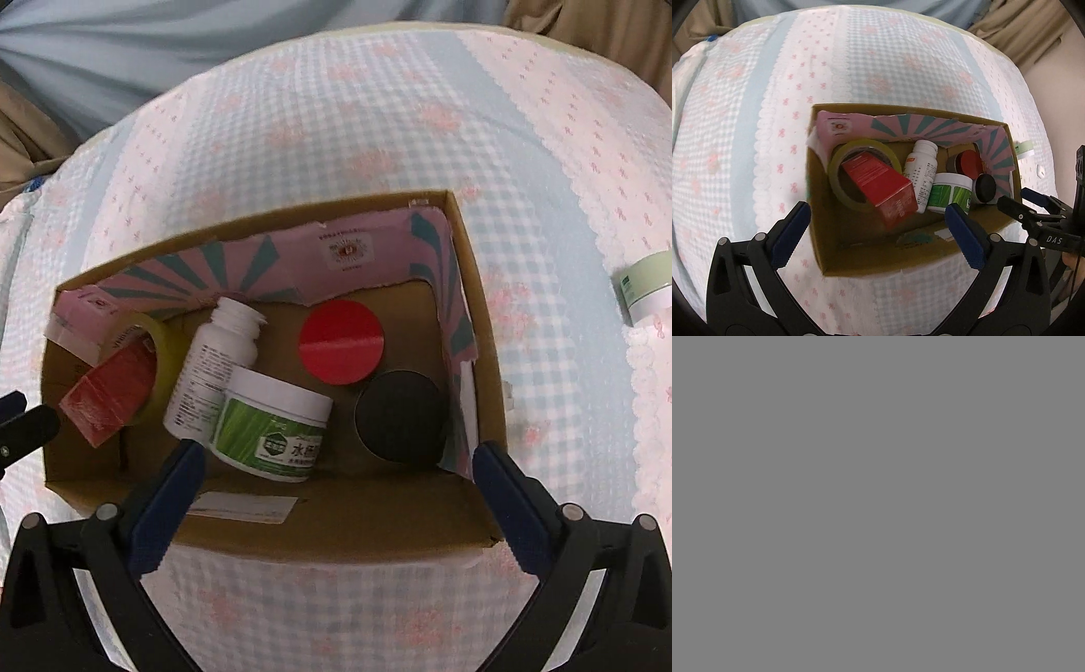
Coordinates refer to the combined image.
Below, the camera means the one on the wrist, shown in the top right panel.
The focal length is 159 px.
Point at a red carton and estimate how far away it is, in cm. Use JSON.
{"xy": [881, 186], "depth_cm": 15.4}
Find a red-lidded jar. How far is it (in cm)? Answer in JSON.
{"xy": [969, 163], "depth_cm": 24.7}
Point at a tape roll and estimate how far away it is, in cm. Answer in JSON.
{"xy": [837, 165], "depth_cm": 20.1}
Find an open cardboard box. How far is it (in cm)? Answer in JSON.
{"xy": [837, 240], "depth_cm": 19.6}
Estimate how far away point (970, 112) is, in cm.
31.7
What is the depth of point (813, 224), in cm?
12.8
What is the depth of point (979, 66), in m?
0.38
